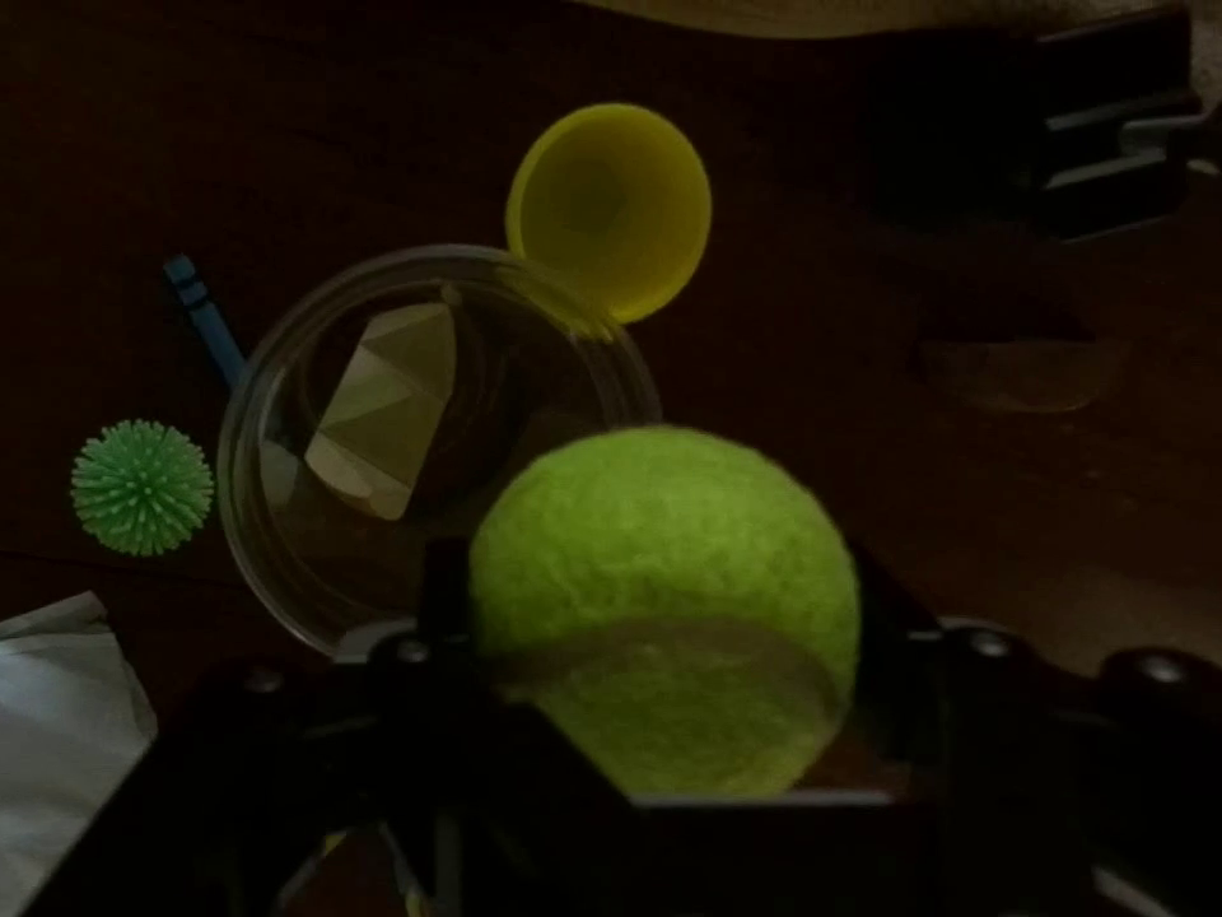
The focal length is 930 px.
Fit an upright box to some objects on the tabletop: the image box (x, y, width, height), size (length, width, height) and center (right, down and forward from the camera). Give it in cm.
1. yellow plastic cup: [505, 103, 207, 220]; [5.8, 5.3, 3.1]; [-0.3, -7.7, 28.5] cm

